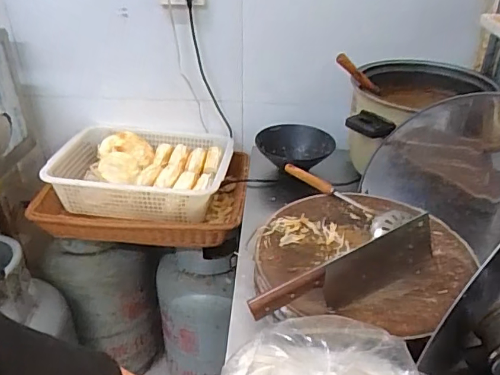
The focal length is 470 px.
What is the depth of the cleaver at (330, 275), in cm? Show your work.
Edges: (255, 320), (429, 223)
Physical size ≈ 30.6 cm
Size in the image = √((429 − 255)² + (320 − 223)²) = 199 px
Distance = focal length × physical size / size in the image = 470 × 30.6 / 199 = 72.3 cm
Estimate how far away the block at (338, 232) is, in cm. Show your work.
Edges: (257, 235), (477, 269)
Physical size ≈ 39.4 cm
Size in the image = √((477 − 257)² + (269 − 235)²) = 223 px
Distance = focal length × physical size / size in the image = 470 × 39.4 / 223 = 83.0 cm
